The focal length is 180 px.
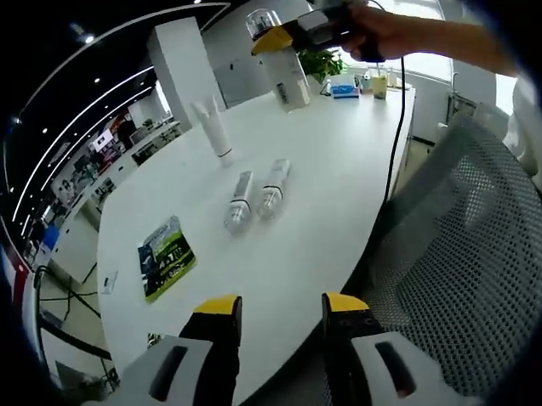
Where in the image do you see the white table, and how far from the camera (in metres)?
(339, 169), 0.300 metres

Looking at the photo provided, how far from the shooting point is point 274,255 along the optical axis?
8.23 inches

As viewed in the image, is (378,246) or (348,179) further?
(348,179)

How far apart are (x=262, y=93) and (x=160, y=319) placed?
3.21 m

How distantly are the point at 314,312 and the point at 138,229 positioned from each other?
1.345ft

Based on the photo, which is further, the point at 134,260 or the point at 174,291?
the point at 134,260

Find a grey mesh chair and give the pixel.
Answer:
[462,254]

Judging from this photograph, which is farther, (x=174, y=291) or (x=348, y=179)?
(x=348, y=179)

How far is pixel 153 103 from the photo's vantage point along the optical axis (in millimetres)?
4269

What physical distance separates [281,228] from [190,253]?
0.14m

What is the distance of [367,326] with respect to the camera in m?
0.06

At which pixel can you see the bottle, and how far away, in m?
(286, 77), 0.180 m

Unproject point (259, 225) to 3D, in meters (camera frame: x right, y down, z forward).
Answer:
(-0.017, 0.032, 0.252)

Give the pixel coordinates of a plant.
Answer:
(326, 60)

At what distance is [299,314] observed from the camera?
14.9cm

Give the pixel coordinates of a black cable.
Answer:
(398, 129)

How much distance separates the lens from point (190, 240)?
0.27 meters

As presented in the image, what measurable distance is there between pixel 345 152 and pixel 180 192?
0.38 m

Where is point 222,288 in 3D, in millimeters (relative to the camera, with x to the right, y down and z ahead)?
(-59, 101, 191)

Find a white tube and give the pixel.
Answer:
(213, 128)

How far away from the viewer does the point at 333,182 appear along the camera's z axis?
279 mm

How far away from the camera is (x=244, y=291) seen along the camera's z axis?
0.598ft

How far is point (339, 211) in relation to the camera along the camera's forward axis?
231mm
